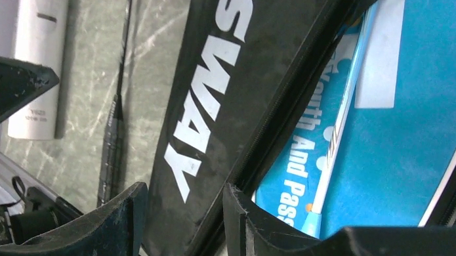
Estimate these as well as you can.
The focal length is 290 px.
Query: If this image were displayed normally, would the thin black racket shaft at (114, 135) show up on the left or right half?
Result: left
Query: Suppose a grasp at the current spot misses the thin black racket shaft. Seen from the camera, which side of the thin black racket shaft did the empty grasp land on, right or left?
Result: right
